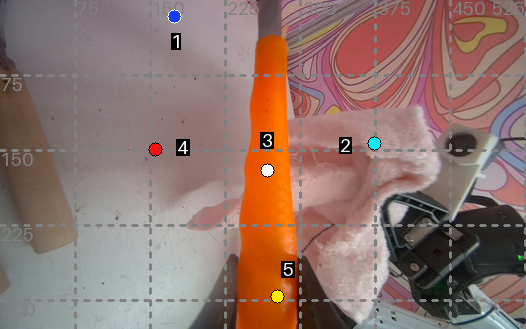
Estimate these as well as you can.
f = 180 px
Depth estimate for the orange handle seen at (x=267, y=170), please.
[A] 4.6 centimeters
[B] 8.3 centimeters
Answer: B
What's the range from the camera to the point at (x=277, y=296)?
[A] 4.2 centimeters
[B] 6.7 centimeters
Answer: B
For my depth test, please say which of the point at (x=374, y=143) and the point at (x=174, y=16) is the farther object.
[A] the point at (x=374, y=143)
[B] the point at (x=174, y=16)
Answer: B
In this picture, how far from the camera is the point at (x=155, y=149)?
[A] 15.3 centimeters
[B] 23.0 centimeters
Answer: B
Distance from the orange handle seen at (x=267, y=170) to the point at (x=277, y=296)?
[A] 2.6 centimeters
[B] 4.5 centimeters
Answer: B
